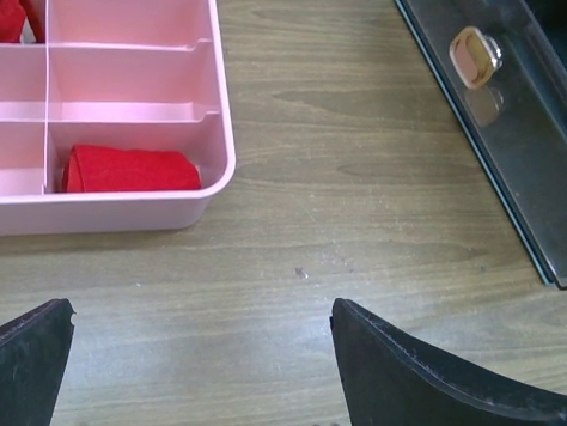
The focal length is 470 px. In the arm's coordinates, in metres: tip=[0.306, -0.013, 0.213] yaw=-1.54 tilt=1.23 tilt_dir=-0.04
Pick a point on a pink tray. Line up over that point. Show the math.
Pink tray: at (36, 215)
Spot straight below the gripper: (160, 371)
Error right in the picture ≈ -0.084 m
Error up in the picture ≈ 0.089 m
Picture right, in the arm's axes = (cos(yaw), sin(yaw)) = (cos(-1.54), sin(-1.54)) = (0.031, -1.000)
Picture up, in the arm's axes = (-sin(yaw), cos(yaw)) = (1.000, 0.031)
Move = error right × picture right + error up × picture up = -0.084 × (0.031, -1.000) + 0.089 × (1.000, 0.031) = (0.086, 0.087) m
Target = tip + move = (0.306, -0.013) + (0.086, 0.087) = (0.392, 0.074) m
Length of the move = √(0.086² + 0.087²) = 0.122 m
Lined up already (within 0.02 m)? 0.122 ≥ 0.02, so no
